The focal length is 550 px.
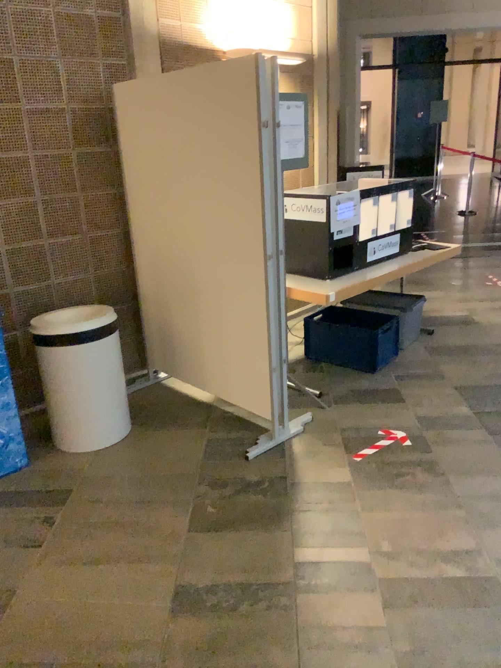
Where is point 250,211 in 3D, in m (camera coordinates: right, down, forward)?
(0.01, -0.56, 2.70)

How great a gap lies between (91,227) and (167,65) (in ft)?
4.12

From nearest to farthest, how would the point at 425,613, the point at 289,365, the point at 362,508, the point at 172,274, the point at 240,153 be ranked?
the point at 425,613 → the point at 362,508 → the point at 240,153 → the point at 172,274 → the point at 289,365

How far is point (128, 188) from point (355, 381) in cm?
194

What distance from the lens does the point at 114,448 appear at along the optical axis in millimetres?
3074

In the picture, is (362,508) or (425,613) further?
(362,508)

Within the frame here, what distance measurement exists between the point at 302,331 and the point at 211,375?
972 mm

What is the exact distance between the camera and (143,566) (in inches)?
86.9

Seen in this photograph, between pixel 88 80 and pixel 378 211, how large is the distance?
199 cm

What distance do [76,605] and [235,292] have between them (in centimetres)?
162

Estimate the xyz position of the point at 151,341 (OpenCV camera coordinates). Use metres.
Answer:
(-0.68, 0.10, 3.81)

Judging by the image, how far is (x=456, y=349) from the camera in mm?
4125

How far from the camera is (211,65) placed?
104 inches

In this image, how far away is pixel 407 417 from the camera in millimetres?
3232

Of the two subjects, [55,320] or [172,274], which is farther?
[172,274]

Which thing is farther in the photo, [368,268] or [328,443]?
[368,268]

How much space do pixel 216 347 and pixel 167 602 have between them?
1.49 metres

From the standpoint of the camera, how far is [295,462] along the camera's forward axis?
2.86 metres

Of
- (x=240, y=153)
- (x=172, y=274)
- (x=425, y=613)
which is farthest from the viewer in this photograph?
(x=172, y=274)

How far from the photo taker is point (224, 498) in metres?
2.60

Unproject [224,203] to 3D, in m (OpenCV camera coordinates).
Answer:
(-0.13, -0.63, 2.83)

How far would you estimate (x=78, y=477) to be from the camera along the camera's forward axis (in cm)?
283

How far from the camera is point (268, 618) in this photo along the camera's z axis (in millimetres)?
1932
